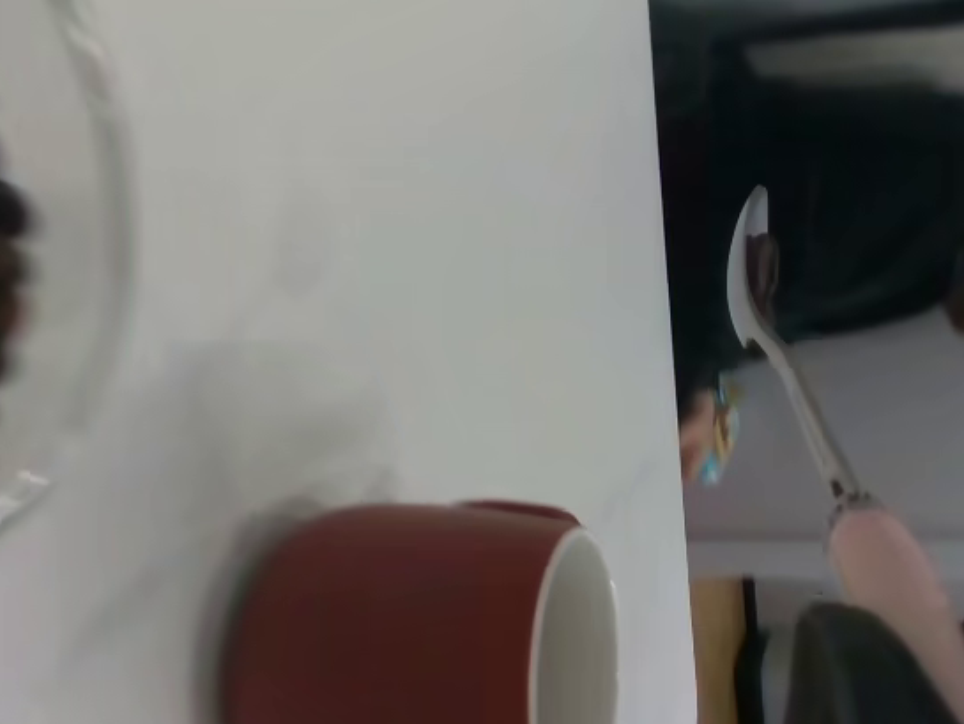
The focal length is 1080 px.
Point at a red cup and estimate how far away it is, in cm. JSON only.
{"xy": [413, 680], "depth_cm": 26.0}
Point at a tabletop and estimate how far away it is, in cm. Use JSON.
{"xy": [379, 232], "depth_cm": 37.7}
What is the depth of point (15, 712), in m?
0.226
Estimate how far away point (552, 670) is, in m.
0.323
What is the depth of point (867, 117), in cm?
106.2
